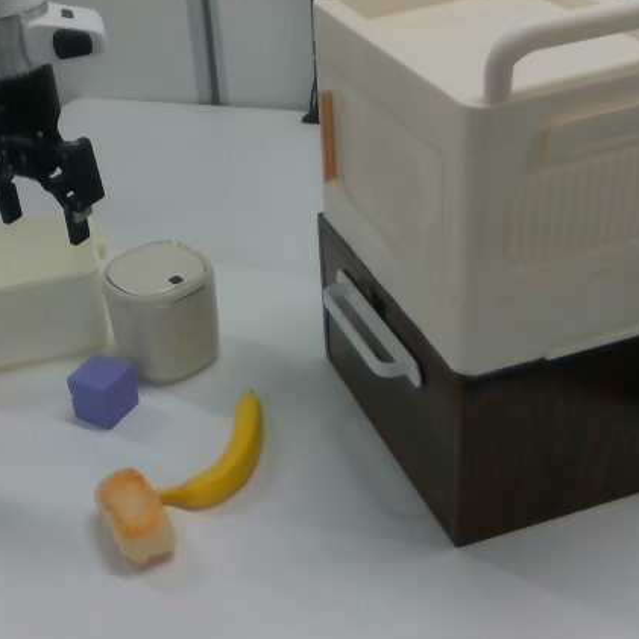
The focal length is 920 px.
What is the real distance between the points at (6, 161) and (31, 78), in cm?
9.3
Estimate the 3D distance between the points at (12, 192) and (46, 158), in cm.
9.9
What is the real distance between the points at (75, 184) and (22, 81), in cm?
9.8
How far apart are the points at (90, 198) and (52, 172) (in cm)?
4.8
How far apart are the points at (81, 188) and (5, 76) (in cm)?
11.3
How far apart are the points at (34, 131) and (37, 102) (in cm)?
2.5
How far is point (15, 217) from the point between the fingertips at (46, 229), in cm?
4.4
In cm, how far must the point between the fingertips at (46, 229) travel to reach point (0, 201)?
5.3
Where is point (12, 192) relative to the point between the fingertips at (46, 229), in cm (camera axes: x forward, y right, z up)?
1.2, -3.4, 3.8
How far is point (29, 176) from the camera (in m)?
0.84
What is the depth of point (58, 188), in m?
0.83
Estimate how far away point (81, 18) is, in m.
0.77
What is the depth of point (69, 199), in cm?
82.8
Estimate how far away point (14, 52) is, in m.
0.75
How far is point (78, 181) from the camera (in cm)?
80.4
